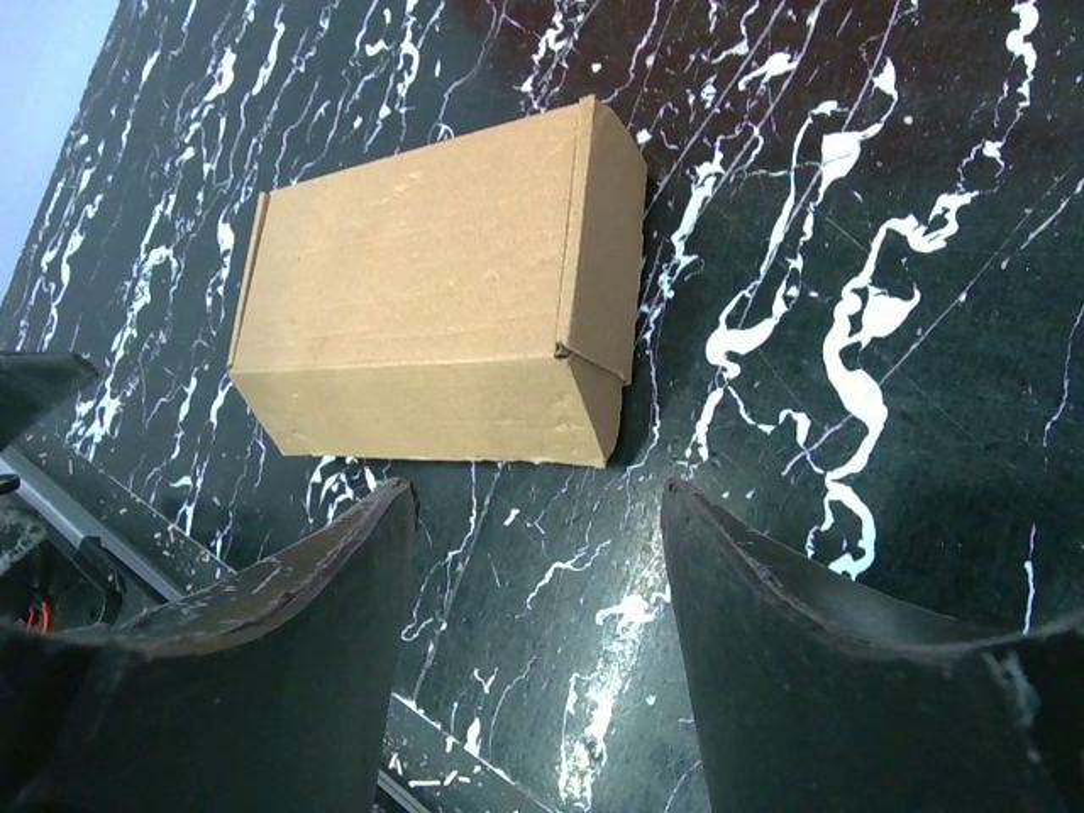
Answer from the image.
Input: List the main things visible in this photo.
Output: A brown cardboard box, a dark surface with white marble-like veins, and two dark gripper fingers.
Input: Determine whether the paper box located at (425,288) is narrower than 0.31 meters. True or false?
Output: true
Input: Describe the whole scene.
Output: A plain brown cardboard box rests on a dark, glossy surface patterned with white veins. Two worn, dark gripper fingers reach in from the bottom of the view. Part of a metal strip and some orange-red wires can be seen at the left edge.
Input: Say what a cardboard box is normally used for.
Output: Packing, storing or shipping items.
